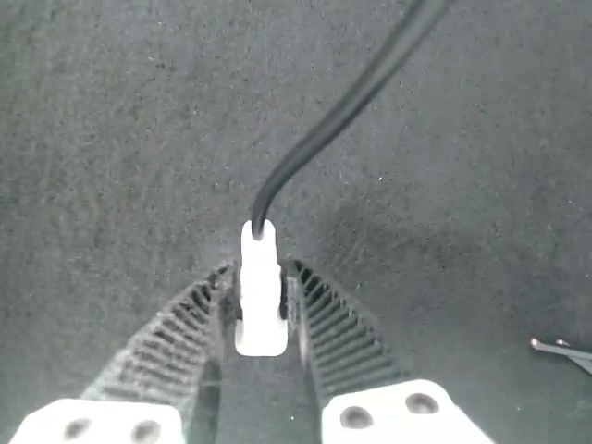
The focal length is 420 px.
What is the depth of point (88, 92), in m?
0.165
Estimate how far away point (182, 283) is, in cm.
16.5
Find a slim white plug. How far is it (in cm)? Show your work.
Pixel: (259, 305)
Edges: (240, 288), (281, 288)
Size in pixels = 281 - 240 = 41 px
True size ~ 1.2 cm
Distance from the camera = focal length * true size / size in pixels = 420 * 1.2 / 41 = 12.3 cm
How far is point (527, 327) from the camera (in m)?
0.171
